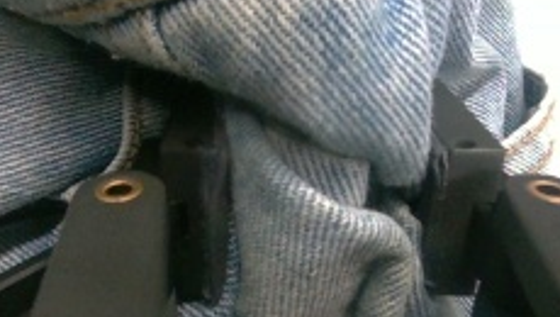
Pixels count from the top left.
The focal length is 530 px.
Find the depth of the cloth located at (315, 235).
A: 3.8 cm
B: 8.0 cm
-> B
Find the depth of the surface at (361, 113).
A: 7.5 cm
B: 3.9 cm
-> A
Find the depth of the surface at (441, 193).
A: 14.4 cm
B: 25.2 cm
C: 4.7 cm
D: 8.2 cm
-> D
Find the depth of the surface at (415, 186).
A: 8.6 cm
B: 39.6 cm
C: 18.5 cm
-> A
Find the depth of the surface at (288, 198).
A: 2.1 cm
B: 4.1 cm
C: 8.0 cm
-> C
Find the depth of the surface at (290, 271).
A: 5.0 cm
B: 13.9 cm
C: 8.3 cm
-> C
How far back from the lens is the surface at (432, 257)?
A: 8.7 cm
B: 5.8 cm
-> A
